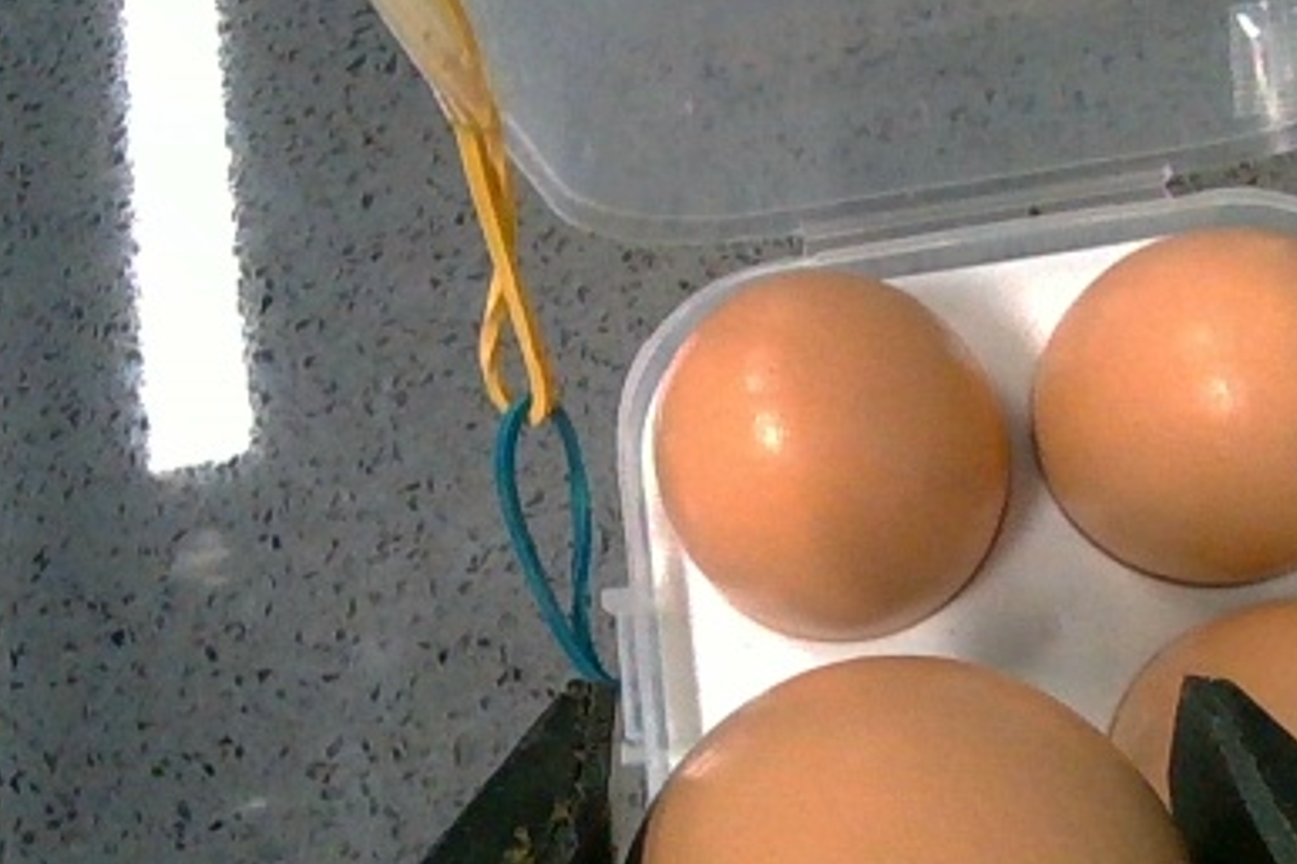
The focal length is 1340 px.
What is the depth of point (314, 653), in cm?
20.0
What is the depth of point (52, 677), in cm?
20.3
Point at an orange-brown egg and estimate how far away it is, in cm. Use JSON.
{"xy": [1221, 395], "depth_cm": 13.9}
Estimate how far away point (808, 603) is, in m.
0.15
